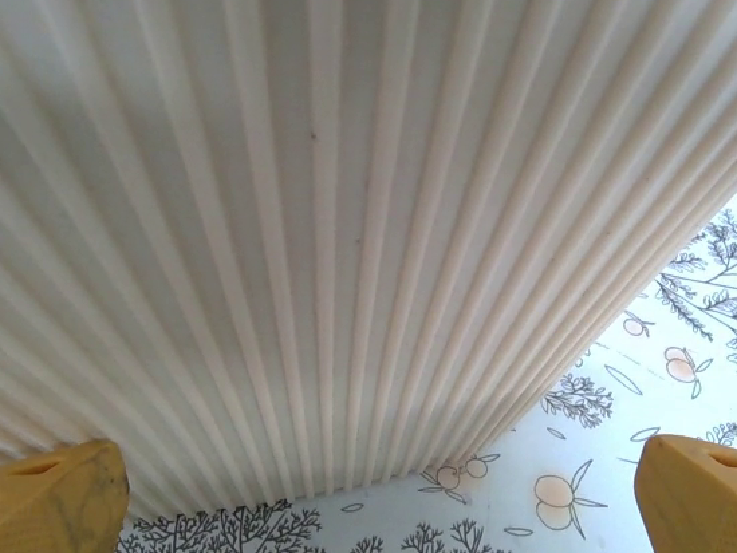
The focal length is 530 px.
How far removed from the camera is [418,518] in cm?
14.5

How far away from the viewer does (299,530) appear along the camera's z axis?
0.465 feet

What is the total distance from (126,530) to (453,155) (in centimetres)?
13.6

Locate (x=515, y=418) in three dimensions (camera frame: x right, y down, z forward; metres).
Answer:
(0.041, 0.039, 0.146)

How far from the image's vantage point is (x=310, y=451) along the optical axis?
0.394ft

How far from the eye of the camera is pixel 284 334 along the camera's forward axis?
80mm

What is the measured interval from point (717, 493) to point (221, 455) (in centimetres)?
8.8

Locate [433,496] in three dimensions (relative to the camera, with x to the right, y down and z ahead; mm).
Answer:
(18, 62, 149)

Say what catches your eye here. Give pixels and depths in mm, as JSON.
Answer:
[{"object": "ribbed pale box", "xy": [350, 216], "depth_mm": 64}]

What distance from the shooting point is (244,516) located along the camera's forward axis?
143mm

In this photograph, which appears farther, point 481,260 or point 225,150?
point 481,260

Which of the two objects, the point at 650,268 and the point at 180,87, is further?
the point at 650,268

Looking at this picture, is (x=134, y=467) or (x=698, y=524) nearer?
(x=698, y=524)

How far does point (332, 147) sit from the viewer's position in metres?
0.055

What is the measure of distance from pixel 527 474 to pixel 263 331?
0.360ft

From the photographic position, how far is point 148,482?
0.375 feet

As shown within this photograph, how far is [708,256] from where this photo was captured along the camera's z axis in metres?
0.211
